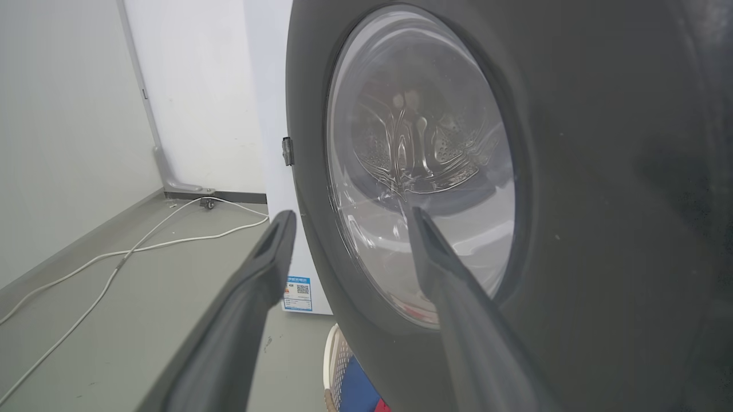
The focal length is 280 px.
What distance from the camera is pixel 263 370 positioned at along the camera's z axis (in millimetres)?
583

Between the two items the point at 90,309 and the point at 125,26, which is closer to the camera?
the point at 90,309

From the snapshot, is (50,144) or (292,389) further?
(50,144)

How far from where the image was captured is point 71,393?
1.700 feet

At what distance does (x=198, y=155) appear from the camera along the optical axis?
114.7 cm

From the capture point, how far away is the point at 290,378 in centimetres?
56.9

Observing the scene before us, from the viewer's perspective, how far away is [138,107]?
40.12 inches

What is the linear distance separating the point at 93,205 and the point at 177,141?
377 millimetres

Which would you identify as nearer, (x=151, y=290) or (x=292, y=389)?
(x=292, y=389)

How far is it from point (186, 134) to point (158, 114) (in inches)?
4.85

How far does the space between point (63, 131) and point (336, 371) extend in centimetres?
98.8

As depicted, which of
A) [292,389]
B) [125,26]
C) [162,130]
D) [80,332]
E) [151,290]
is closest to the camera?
[292,389]

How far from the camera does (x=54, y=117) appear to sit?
72.8cm

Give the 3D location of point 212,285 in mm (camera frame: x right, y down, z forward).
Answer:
(-438, 252, 803)

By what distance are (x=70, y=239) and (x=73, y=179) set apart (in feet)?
0.598

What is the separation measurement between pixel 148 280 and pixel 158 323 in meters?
0.194

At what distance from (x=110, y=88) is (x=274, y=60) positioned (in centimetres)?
85.8

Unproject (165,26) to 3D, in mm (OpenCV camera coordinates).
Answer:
(-677, -587, 923)

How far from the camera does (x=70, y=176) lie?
2.588 feet

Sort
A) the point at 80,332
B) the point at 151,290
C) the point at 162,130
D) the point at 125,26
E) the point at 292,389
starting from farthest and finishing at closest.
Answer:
the point at 162,130 → the point at 125,26 → the point at 151,290 → the point at 80,332 → the point at 292,389

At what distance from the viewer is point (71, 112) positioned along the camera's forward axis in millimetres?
776

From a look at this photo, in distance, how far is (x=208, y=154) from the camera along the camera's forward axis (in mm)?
1142

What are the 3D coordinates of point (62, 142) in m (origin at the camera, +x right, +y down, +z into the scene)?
(-0.859, -0.159, 0.756)
